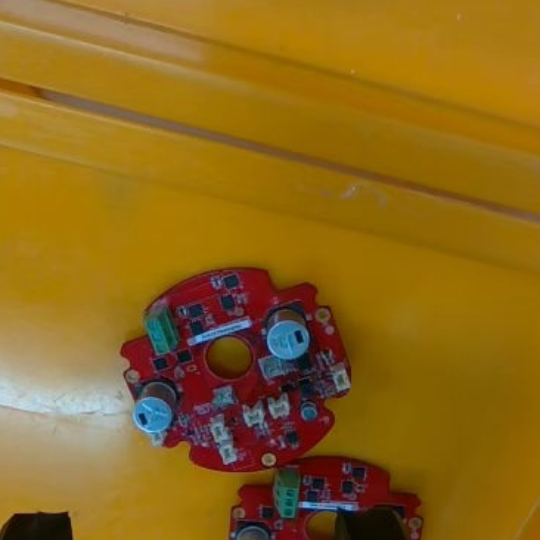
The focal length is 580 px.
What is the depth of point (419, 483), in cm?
27.2
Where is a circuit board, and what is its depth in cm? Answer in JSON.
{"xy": [170, 379], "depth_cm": 24.7}
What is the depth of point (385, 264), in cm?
23.3
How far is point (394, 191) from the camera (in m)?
0.155
